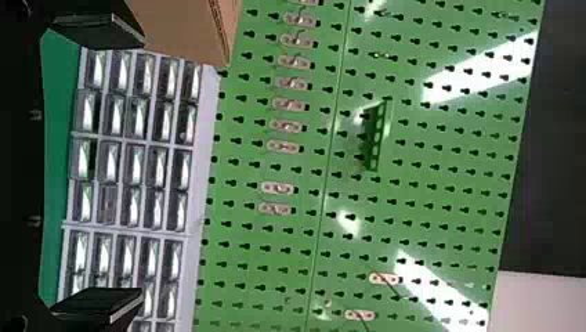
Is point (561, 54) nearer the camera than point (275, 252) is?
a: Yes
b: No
b: No
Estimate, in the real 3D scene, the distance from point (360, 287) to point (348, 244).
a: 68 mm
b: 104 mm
b: 104 mm
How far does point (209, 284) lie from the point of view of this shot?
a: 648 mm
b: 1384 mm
a: 648 mm
